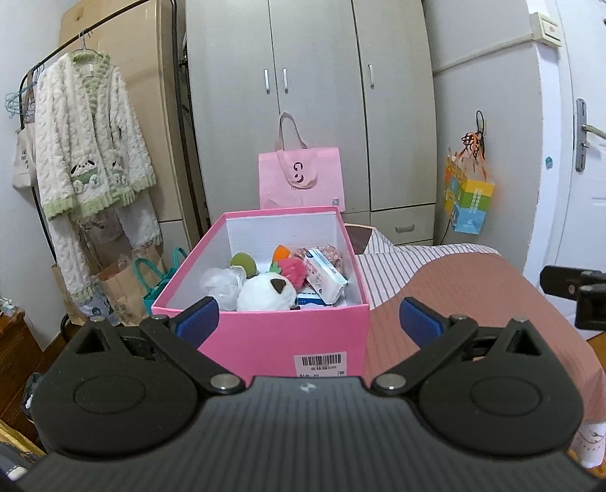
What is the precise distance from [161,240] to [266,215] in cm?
104.3

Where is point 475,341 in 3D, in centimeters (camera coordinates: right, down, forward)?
(5.7, 3.6, 7.7)

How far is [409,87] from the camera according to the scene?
1.068 m

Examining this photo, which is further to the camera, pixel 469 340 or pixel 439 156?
pixel 439 156

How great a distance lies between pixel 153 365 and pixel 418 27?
1.437 m

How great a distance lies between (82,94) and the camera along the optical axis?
0.702m

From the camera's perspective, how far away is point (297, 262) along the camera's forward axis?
414 millimetres

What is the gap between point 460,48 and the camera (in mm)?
822

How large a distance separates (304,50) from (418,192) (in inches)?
32.24

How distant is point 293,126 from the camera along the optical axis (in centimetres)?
108.8

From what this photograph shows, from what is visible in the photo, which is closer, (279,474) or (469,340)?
(279,474)

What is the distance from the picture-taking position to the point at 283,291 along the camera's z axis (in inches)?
13.30

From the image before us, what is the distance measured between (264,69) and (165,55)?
53.3cm

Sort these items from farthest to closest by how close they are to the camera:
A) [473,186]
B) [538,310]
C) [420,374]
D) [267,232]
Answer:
[473,186] → [267,232] → [538,310] → [420,374]

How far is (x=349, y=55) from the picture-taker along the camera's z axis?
39.17 inches

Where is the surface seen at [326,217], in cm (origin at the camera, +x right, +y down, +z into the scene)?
(3.6, -2.9, 49.5)

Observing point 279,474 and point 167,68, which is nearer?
point 279,474

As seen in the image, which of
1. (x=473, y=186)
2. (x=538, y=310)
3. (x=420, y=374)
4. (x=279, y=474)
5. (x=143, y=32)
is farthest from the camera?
(x=143, y=32)

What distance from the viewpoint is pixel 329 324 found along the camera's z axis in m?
0.232

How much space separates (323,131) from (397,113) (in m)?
0.346

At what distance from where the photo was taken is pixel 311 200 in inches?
41.39

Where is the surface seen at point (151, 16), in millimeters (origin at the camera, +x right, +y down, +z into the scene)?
(-738, -1038, 891)

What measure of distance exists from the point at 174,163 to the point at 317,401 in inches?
53.17
